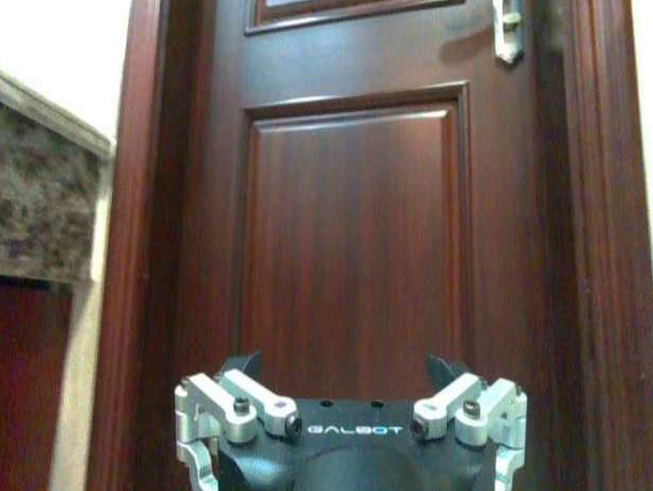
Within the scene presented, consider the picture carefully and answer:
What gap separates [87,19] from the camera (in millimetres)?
687

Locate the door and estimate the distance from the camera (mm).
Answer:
(353, 244), 651 mm

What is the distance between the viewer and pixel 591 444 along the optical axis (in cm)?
44.2

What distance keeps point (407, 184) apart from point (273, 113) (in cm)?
29.8

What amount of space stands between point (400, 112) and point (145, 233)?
0.507 m

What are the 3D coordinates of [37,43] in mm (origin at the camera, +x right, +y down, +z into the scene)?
(-501, -262, 599)

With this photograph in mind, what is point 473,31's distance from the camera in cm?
64.3

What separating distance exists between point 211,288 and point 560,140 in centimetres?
64.5

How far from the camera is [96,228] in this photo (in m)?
0.645

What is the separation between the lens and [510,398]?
0.146m

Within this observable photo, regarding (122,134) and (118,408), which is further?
(122,134)

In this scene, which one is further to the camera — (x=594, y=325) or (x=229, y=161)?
(x=229, y=161)

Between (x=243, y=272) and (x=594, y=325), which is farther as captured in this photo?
(x=243, y=272)

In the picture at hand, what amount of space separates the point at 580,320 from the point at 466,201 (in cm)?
22.1

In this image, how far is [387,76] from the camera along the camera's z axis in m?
0.672

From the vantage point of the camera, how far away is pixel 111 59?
69.4 cm

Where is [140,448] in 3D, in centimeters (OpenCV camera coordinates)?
(-33.6, 27.4, 61.8)

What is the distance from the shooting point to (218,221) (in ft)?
2.355
